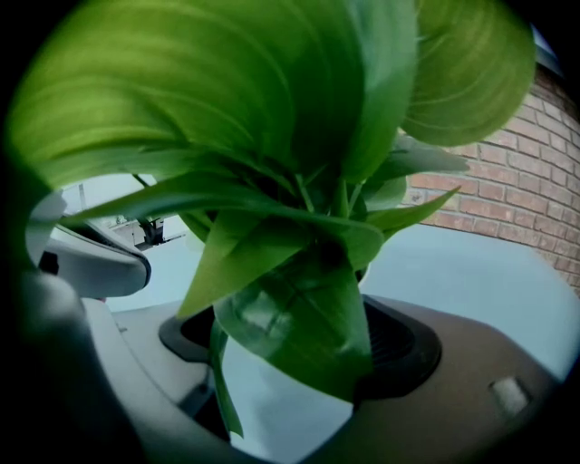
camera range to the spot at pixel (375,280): 18.0 centimeters
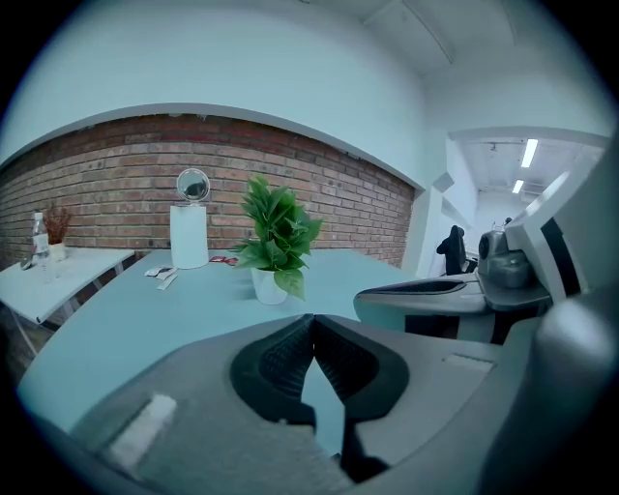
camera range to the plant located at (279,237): 27.6 centimeters
